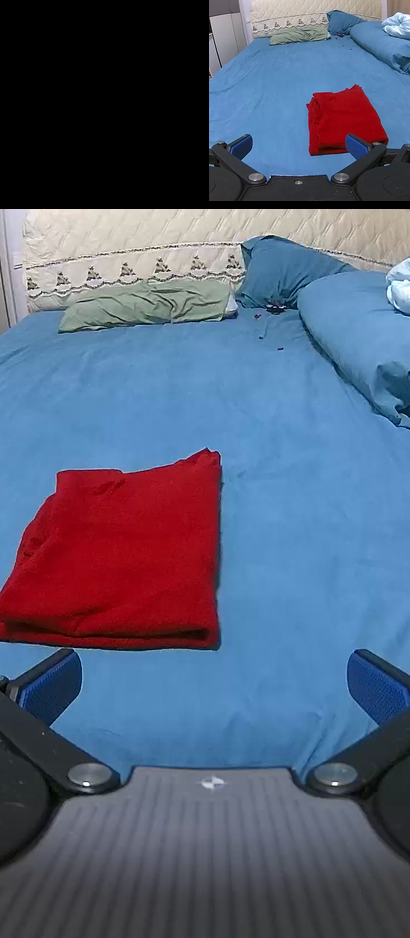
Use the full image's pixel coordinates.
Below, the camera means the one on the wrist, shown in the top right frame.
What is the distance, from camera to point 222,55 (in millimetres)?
1210

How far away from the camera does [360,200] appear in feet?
0.148

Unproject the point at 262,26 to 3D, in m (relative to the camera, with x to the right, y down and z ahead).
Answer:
(-0.602, -0.977, 1.644)

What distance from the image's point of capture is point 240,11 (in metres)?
1.612

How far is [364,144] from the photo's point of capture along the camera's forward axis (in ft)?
0.336

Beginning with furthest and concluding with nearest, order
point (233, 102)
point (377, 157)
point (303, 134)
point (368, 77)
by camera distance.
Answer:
point (368, 77) → point (233, 102) → point (303, 134) → point (377, 157)

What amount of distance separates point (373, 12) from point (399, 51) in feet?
4.444

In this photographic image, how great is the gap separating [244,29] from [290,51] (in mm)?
1239

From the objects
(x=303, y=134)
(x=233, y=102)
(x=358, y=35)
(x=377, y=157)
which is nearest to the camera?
(x=377, y=157)

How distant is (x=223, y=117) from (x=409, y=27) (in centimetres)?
100.4

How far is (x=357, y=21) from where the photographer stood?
149.4 cm

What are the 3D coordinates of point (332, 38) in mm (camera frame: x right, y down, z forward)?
(250, -677, 1457)

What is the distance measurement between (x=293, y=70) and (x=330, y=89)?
25.7 centimetres

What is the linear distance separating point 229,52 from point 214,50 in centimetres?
39.0

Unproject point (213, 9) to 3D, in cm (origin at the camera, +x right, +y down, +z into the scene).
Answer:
(-91.3, -90.2, 97.2)

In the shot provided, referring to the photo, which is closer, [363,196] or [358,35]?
[363,196]

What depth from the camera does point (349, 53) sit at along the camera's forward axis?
0.984m

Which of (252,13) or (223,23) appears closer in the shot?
(223,23)

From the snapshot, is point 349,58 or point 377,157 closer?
point 377,157

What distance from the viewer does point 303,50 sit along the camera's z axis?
42.60 inches

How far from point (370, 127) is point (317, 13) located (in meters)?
1.714

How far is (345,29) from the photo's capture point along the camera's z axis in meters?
1.506

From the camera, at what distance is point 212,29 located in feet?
3.287
